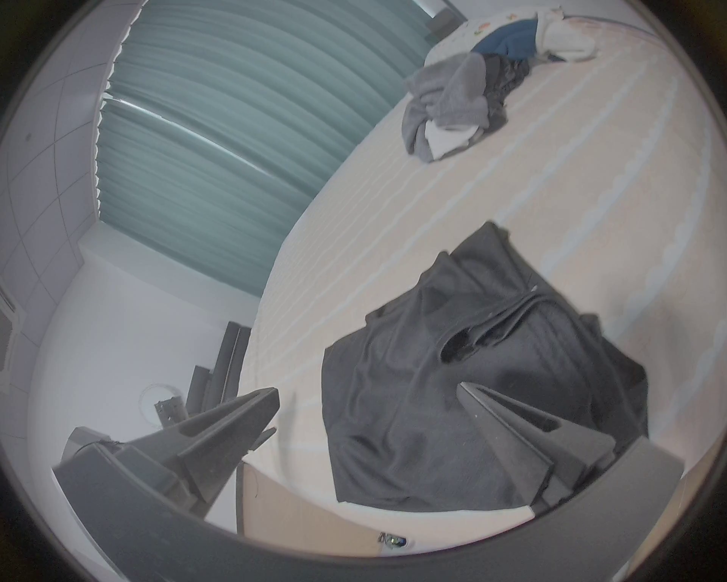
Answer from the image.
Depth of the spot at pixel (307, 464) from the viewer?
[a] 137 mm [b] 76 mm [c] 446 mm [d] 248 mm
d
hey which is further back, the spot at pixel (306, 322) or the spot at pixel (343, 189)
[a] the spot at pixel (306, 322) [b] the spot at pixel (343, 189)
b
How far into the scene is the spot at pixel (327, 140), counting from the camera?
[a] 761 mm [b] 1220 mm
b
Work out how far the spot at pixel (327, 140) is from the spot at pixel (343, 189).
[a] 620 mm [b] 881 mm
b
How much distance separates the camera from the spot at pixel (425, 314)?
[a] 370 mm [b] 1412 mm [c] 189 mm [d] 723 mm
c
